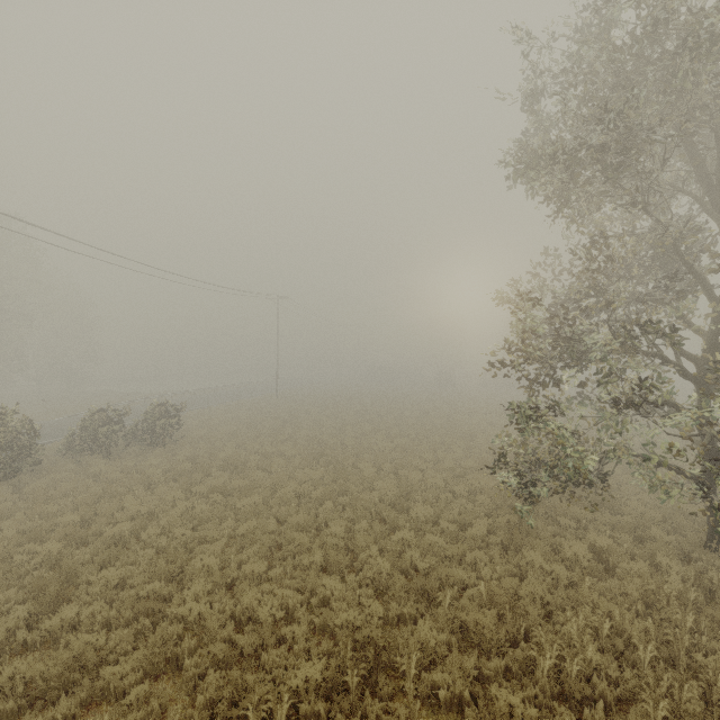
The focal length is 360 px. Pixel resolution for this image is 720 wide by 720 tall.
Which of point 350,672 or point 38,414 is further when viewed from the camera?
point 38,414

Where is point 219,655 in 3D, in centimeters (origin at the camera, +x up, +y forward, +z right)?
(-513, 626, -243)

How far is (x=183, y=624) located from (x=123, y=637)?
1.01m

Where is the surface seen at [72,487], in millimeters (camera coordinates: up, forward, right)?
(-4910, 13844, -11053)

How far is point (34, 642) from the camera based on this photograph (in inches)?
268

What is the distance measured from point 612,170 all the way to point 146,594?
13.9m

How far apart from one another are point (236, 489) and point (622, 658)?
1223 centimetres

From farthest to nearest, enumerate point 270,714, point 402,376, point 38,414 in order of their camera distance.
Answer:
point 402,376 → point 38,414 → point 270,714

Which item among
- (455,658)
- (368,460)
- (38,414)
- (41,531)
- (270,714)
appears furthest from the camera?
(38,414)

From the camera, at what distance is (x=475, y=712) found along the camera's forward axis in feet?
17.2

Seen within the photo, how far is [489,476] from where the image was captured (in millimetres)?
15242

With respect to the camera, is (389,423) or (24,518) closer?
(24,518)

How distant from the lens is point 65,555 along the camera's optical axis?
943 cm

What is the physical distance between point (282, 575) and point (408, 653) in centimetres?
370

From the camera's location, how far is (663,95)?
8273mm

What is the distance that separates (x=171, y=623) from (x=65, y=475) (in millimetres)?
11877

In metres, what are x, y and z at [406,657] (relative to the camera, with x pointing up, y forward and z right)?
(-4.88, 5.90, 0.77)

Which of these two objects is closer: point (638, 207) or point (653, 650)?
point (653, 650)

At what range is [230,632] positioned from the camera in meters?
6.80

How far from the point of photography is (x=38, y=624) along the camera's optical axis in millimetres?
6781

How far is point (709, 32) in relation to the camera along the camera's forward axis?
6250 mm

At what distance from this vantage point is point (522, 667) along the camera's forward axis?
6215mm
